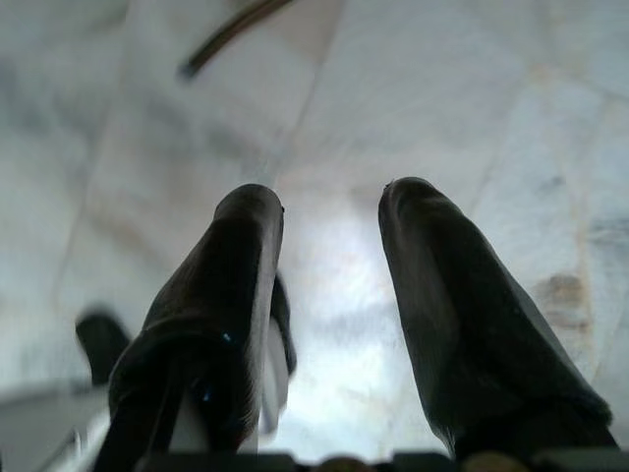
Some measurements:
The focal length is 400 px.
### Based on this photo, what's the distance between point (101, 210) and point (329, 279)?
[A] 15 in [B] 63 in [C] 31 in
A

### What's the depth of point (287, 137) in this frame?
[A] 47 in [B] 25 in
B

### Compare the depth of point (450, 206) and point (329, 279); which is closer to the camera?
[A] point (450, 206) [B] point (329, 279)
A

### How far is it from point (287, 137) over to point (450, 206)?
[A] 47 in [B] 23 in
B

### what is distance between point (555, 237) and point (475, 196)
[A] 6 in [B] 3 in
A

### How far is point (555, 237) from where the picture was taken?
[A] 53 in [B] 27 in
B

### What's the depth of point (101, 210) in this frame?
[A] 18 in [B] 49 in [C] 25 in [D] 35 in
C

